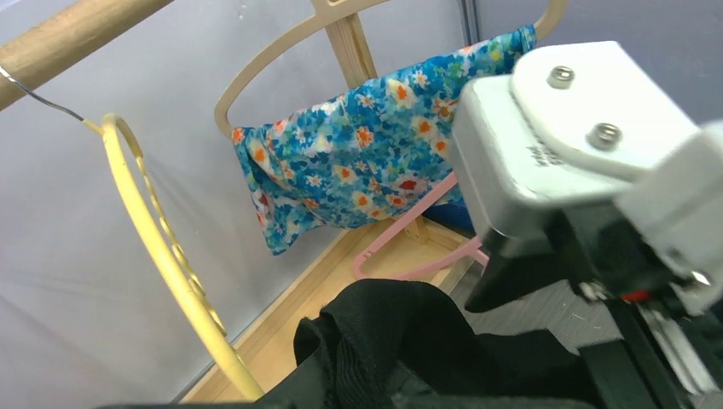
Operator: Camera-to-point at column 69, row 388 range in cm? Roughly is fine. Just the number.
Robot: 64
Operator: Distance from camera to the point at column 679, row 54 minus distance to the point at column 171, row 51: what is it in cm? Roughly is fine. Just the number.
Robot: 12
Operator: Estimate the camera's range to the point at column 429, row 274. Use cm. Roughly is fine. Just the number.
Robot: 62
Operator: Checking: how far is the point at column 235, row 55 from my camera right now in cm? Roughly is fine. Just the number.
Robot: 55
Operator: Which is the far one, the point at column 96, row 260 or the point at column 311, row 255?
Robot: point at column 311, row 255
Operator: Work out how far the point at column 171, row 51 is from the point at column 235, row 55. Use cm. Roughly is fine. Just the number.
Robot: 9
